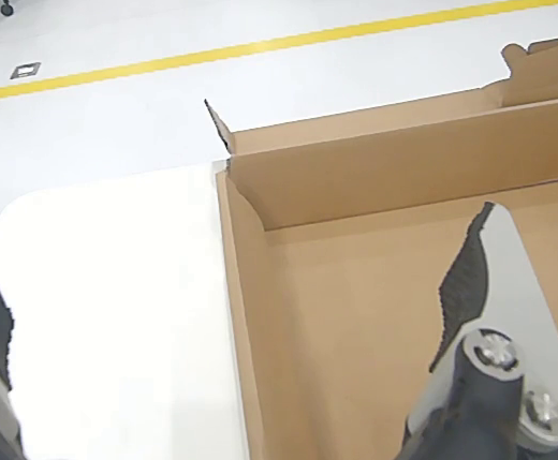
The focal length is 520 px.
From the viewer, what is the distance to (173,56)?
2.087 metres

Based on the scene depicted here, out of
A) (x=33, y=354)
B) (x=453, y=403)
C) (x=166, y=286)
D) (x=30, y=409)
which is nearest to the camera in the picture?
(x=453, y=403)

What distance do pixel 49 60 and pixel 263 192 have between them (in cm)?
217.9

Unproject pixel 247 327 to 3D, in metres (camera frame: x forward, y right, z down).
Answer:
(0.272, -0.017, 0.050)

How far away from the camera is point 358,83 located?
6.038ft

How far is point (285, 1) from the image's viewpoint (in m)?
2.325

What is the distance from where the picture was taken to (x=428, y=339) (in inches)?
13.38

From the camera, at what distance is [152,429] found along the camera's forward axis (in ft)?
1.053

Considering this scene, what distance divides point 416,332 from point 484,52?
1837 mm

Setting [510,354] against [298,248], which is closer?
[510,354]

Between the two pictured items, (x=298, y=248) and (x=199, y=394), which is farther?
(x=298, y=248)

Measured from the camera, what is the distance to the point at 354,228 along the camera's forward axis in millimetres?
409

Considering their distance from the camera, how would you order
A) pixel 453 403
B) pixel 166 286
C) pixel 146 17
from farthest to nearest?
pixel 146 17
pixel 166 286
pixel 453 403

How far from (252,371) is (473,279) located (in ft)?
0.522

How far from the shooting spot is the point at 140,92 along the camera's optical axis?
190.8 cm

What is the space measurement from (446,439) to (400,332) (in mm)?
271

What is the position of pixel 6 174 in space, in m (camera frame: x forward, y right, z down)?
(1.642, -0.930, -0.185)

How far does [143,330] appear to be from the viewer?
0.370 metres

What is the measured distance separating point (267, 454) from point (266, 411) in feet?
0.073

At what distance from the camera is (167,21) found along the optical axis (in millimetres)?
2314

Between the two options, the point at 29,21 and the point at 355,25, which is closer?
the point at 355,25

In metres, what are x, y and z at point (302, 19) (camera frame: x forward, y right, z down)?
(2.199, 0.107, -0.918)

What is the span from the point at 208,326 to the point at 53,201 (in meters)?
0.211
